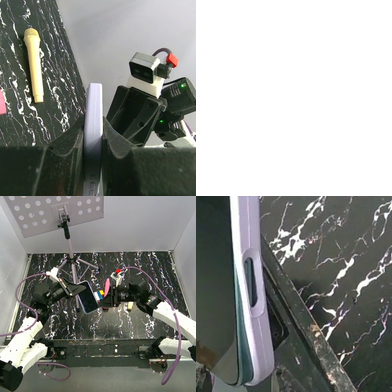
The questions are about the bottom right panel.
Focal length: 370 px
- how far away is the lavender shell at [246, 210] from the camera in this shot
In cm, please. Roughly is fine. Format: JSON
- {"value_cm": 12}
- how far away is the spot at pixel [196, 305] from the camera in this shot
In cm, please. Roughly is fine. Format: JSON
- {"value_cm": 16}
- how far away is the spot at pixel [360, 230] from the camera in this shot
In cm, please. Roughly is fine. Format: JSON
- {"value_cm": 43}
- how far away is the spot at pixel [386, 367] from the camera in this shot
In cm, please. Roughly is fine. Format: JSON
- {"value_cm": 38}
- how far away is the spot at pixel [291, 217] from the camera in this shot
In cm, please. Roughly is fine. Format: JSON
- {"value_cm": 52}
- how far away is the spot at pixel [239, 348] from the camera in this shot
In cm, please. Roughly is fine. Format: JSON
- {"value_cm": 14}
